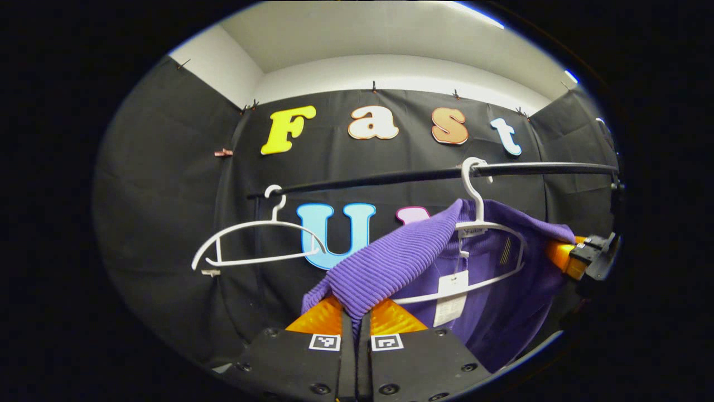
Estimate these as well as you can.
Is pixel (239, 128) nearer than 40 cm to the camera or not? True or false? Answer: false
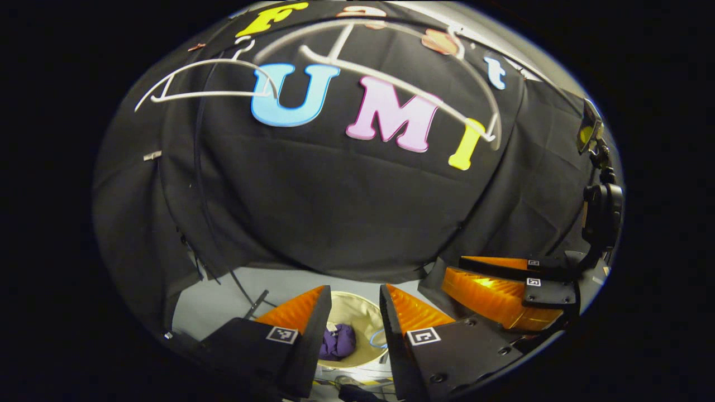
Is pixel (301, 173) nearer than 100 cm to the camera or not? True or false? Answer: true
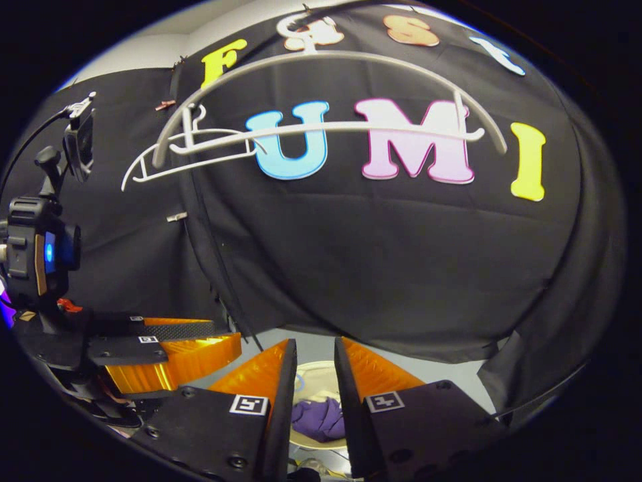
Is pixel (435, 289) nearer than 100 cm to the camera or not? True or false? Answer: true
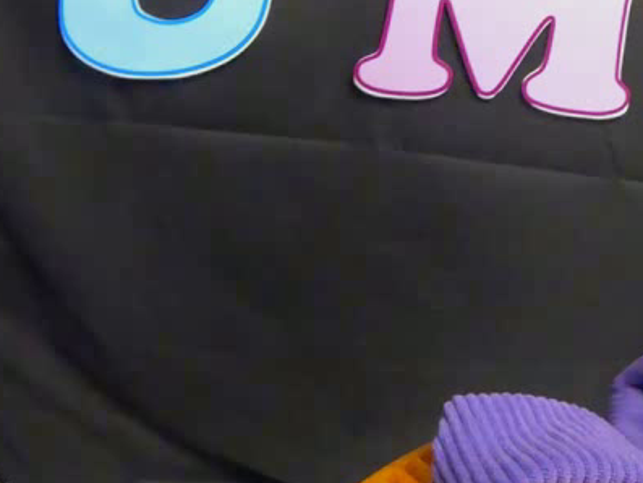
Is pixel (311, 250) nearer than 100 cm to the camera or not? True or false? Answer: true
